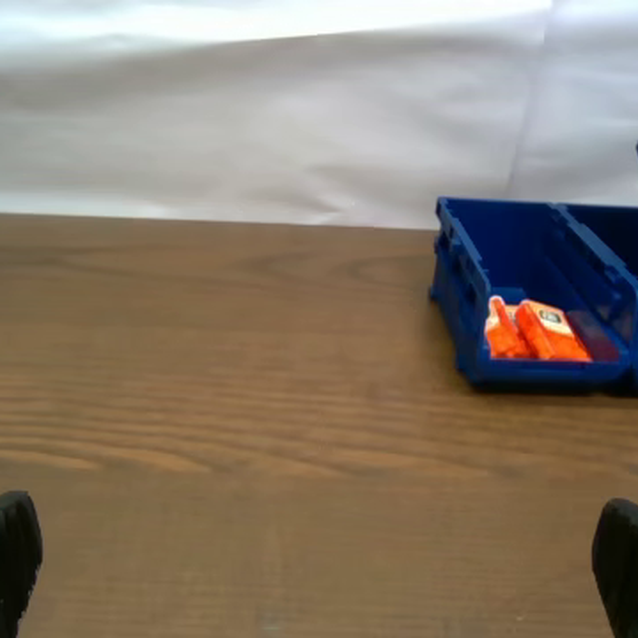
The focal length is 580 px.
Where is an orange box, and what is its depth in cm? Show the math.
Location: (543, 321)
Endpoints: (527, 299), (566, 359)
Size in pixels = √((566 − 527)² + (359 − 299)²) = 72 px
Actual size ≈ 4.9 cm
Depth = focal length × actual size / size in pixels = 580 × 4.9 / 72 = 39.5 cm
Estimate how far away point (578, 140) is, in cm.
54.0
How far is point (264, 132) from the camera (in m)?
0.536
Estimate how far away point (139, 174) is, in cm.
55.9
